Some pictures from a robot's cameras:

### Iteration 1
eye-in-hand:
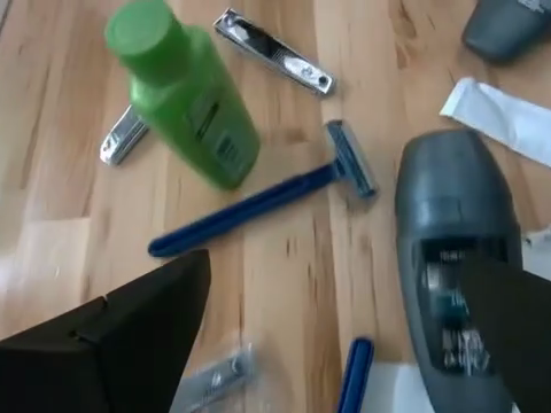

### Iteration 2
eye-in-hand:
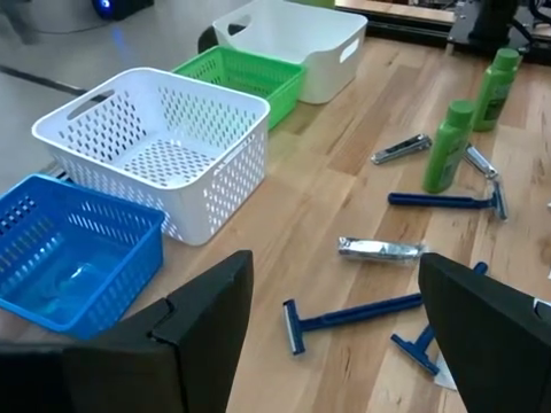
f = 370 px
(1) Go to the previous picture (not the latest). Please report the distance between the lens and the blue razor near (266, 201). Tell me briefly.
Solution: 7.4 inches or so.
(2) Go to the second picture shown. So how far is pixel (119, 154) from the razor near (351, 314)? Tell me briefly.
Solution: Looks like 12.8 inches.
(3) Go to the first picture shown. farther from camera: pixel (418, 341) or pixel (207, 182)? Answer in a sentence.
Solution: That's pixel (207, 182).
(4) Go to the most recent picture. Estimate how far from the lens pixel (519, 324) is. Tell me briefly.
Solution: Around 2.4 inches.
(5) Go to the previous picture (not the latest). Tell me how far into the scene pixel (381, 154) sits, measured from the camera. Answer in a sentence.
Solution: I'd say 7.4 inches.
